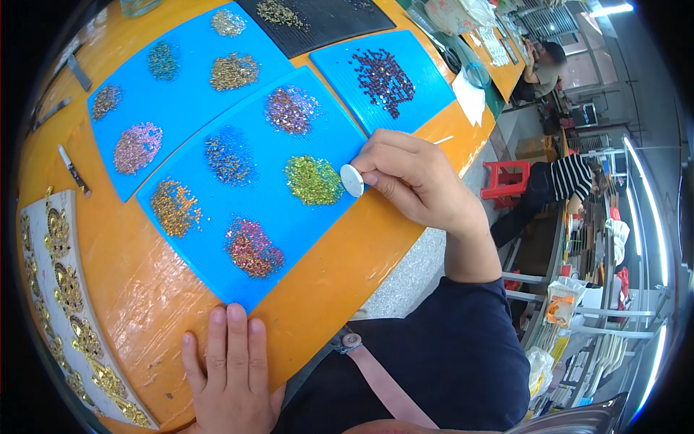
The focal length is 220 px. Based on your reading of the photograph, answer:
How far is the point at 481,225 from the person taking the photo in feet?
0.71

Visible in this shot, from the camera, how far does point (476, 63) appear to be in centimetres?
29.8

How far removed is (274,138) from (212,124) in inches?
2.21

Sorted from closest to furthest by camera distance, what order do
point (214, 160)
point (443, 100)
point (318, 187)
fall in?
point (214, 160)
point (318, 187)
point (443, 100)

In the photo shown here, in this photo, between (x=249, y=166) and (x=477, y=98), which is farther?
(x=477, y=98)

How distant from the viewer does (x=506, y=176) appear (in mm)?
1761

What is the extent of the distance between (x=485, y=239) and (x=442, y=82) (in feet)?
0.80

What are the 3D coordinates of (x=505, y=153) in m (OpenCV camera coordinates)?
(1.725, -0.704, 2.100)

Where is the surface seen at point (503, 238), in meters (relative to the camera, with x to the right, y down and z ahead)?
(1.402, 0.235, 1.798)

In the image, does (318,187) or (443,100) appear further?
(443,100)

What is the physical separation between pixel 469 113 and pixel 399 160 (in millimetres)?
269

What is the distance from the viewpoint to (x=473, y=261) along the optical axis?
270 mm

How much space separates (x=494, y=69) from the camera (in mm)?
470

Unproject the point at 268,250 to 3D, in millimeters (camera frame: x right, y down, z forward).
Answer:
(-71, 30, 167)

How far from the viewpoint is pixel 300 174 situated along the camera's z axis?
0.595ft

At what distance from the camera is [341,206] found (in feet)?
0.66

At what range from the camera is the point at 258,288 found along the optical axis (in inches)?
6.34

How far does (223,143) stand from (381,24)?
270mm

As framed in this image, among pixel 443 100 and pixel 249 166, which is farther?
pixel 443 100

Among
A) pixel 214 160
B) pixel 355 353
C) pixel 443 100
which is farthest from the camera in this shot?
pixel 443 100

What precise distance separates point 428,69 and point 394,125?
0.458 ft

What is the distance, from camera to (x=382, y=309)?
1.17m

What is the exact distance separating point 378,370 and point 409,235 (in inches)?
6.13
